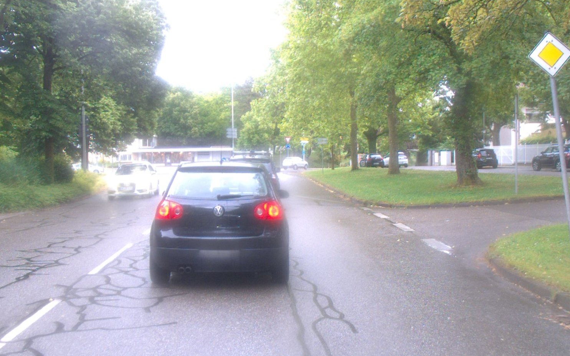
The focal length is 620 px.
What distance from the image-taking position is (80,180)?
31070 mm

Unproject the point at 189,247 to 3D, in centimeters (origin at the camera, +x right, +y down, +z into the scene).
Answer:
(-110, 76, 713)

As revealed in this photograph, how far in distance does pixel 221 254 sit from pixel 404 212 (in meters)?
11.5

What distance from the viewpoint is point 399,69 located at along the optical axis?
78.7 feet

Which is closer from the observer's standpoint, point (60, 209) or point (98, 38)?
point (60, 209)

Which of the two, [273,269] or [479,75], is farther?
[479,75]

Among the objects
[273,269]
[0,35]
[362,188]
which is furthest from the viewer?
[362,188]

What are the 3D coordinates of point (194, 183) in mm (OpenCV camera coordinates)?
(-1107, 66, 7546)

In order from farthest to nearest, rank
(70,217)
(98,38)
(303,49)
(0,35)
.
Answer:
1. (303,49)
2. (98,38)
3. (0,35)
4. (70,217)

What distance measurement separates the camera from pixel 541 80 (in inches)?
740

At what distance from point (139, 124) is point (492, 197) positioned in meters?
46.5

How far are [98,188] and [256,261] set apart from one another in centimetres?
2952

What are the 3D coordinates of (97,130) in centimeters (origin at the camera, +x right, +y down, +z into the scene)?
(-1461, -351, 4782)

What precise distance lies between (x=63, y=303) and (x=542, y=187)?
18.1 metres

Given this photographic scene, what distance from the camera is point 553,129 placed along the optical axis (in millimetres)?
56472

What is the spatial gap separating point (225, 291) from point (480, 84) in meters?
19.0

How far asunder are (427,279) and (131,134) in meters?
50.4

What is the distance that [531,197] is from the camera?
744 inches

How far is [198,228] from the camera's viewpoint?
709 centimetres

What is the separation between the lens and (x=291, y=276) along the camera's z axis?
736 cm

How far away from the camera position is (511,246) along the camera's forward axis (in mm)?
9908

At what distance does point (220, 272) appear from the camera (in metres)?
7.05

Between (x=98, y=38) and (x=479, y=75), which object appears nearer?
(x=479, y=75)
